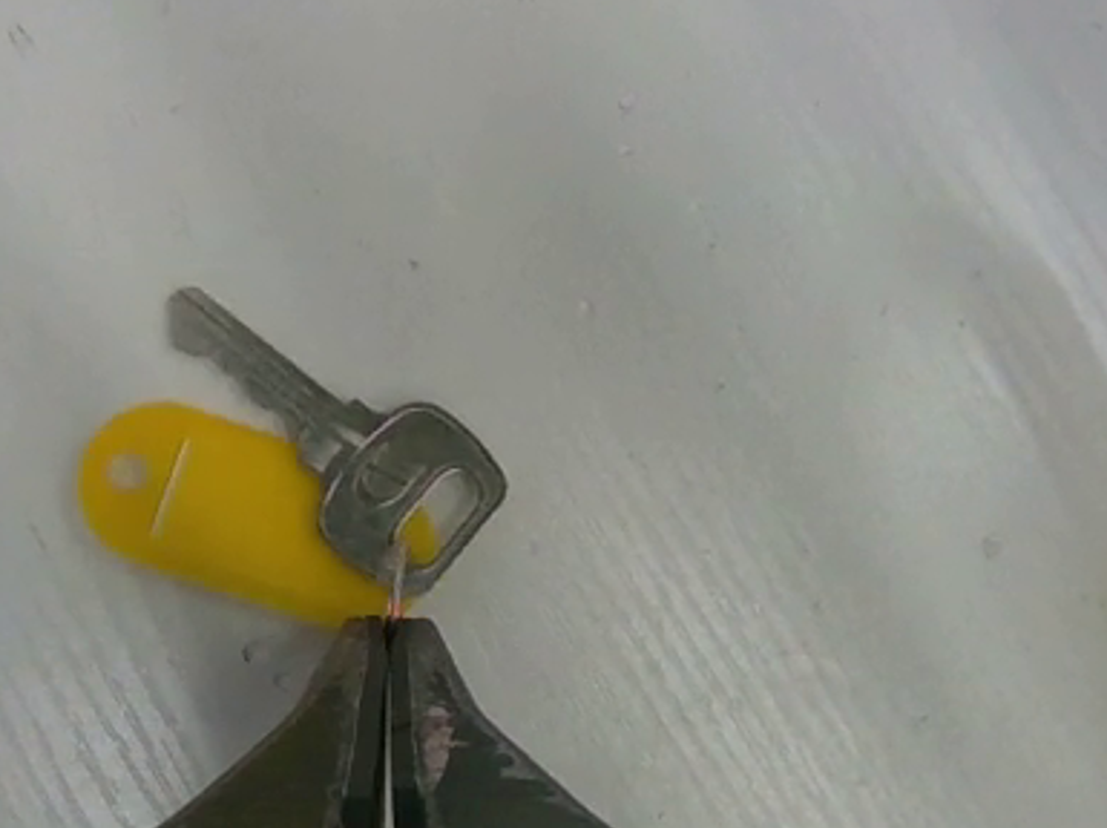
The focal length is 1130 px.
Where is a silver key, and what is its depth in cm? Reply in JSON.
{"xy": [383, 464], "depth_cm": 15.2}
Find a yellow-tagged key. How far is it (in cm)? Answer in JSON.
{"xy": [199, 498], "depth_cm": 15.0}
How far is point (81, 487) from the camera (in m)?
0.15
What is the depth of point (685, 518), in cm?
15.5
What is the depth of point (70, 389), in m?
0.15
